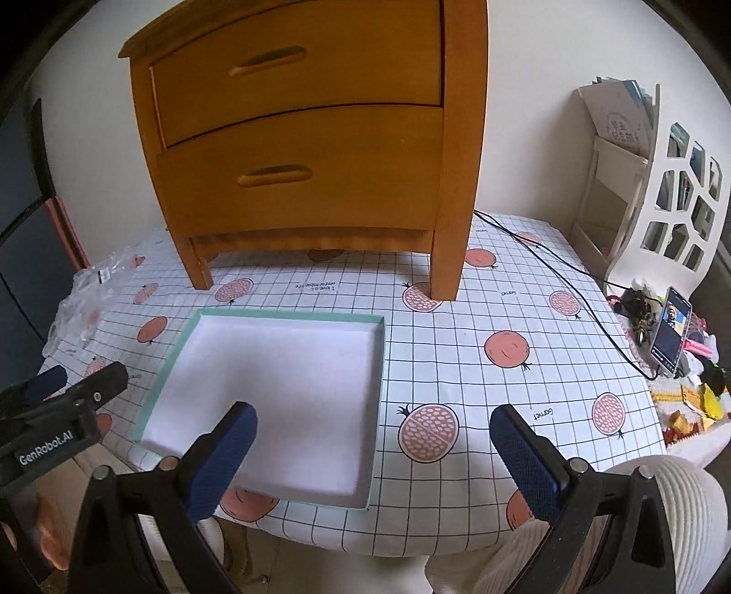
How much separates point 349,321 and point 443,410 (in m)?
0.162

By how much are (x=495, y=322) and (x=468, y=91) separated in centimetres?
30.9

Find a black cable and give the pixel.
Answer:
[562, 278]

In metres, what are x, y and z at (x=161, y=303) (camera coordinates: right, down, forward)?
(-0.412, -0.036, 0.444)

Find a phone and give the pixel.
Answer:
[672, 329]

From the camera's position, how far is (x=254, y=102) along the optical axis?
235 mm

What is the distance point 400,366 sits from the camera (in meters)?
0.337

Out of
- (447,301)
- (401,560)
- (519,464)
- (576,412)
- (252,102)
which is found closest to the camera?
(519,464)

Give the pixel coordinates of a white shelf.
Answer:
(663, 182)

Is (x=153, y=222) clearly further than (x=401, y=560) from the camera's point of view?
Yes

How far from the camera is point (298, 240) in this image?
367mm

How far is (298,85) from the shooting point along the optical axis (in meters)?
0.222

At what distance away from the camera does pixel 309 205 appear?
0.319 meters

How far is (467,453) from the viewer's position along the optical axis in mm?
254

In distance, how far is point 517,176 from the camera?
0.570 metres

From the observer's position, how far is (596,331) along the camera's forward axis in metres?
0.356

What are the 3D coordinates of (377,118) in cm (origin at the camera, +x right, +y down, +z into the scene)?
(0.8, -21.1, 23.6)

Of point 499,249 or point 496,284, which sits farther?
point 499,249

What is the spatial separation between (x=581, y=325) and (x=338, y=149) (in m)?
0.442

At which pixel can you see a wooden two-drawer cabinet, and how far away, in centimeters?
[311,137], 25.5 centimeters

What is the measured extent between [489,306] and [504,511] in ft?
0.962
